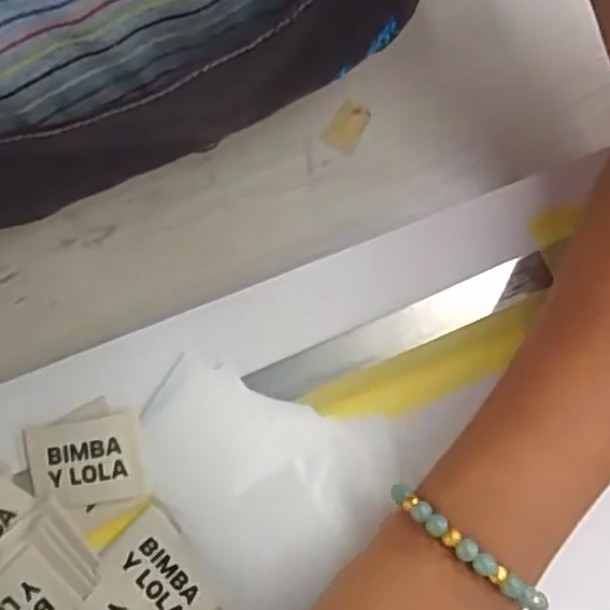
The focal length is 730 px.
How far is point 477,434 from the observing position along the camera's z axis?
0.271 metres

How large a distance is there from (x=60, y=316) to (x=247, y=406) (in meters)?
0.100

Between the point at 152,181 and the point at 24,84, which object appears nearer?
the point at 24,84

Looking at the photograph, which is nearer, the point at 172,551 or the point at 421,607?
the point at 421,607

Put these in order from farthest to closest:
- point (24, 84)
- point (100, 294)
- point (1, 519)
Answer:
point (100, 294) > point (1, 519) > point (24, 84)

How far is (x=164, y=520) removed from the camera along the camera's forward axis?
0.305 metres

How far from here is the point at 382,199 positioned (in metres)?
0.356

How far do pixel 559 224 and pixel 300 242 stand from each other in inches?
4.67

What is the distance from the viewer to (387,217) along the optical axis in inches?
13.98

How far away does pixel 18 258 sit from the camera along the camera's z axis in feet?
1.132

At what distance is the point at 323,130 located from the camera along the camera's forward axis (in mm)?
360

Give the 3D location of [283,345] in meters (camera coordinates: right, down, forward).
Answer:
(-0.010, 0.018, 0.327)

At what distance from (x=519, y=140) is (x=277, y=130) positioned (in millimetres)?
119

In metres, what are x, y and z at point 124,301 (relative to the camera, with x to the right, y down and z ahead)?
(-0.084, -0.002, 0.337)

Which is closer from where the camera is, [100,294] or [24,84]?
[24,84]

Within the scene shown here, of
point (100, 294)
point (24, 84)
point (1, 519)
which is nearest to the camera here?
point (24, 84)

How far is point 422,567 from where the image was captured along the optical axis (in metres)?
0.258

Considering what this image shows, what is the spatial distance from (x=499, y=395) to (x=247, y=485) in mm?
109

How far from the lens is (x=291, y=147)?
1.176ft

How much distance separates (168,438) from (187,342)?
0.042 metres

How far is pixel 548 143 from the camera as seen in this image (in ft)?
1.175

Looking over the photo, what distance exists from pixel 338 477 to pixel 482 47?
0.226 m

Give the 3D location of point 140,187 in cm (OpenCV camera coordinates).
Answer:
(-7.9, -5.7, 34.9)
